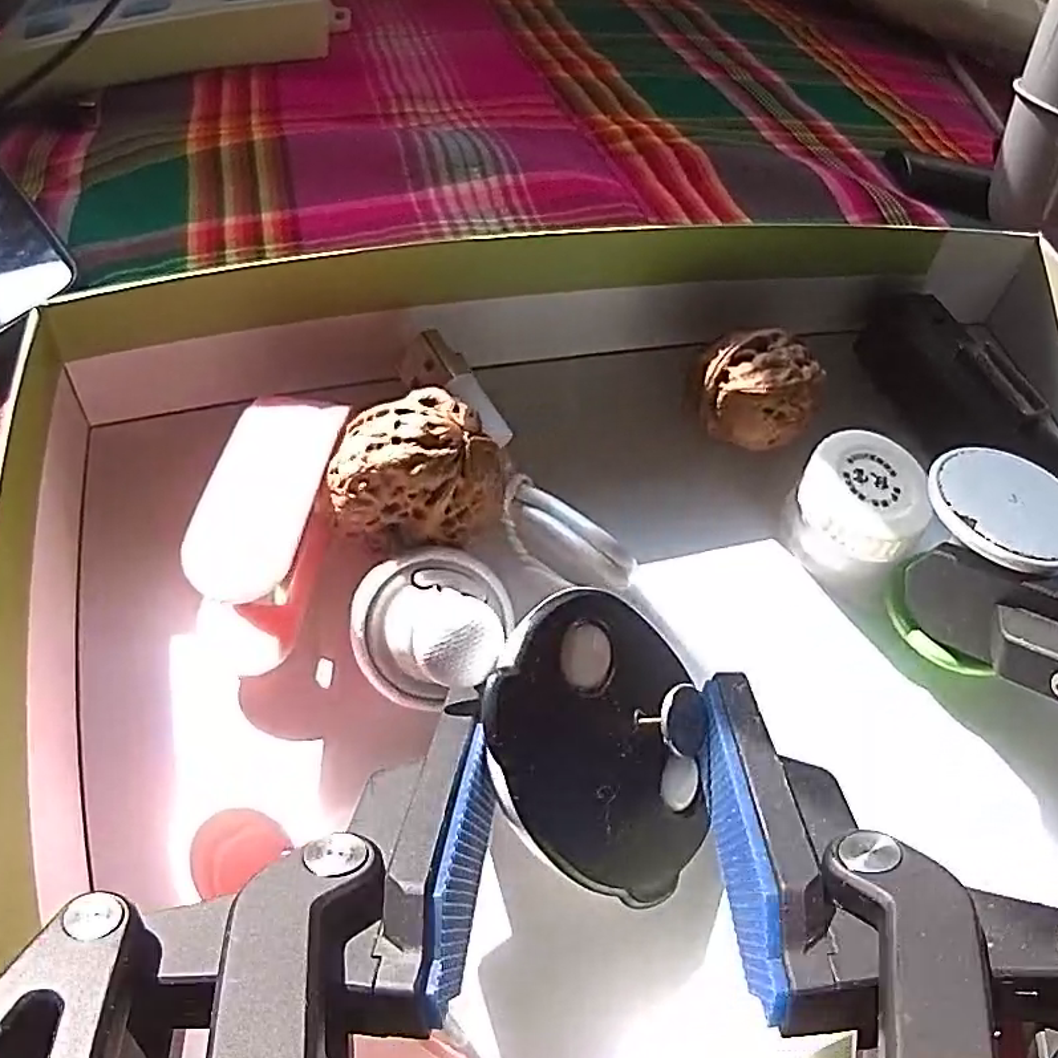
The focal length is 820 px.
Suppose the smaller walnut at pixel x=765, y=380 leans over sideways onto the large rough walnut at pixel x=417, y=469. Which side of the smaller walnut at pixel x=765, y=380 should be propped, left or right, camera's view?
Left.

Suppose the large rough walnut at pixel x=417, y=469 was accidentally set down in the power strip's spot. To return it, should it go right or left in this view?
Right.

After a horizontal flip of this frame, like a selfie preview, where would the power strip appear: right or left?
Right.

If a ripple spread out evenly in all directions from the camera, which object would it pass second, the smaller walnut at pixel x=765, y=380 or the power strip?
The power strip.

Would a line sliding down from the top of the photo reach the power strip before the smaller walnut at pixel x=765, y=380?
Yes.

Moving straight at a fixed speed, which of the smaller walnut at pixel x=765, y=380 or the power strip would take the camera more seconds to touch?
The power strip.

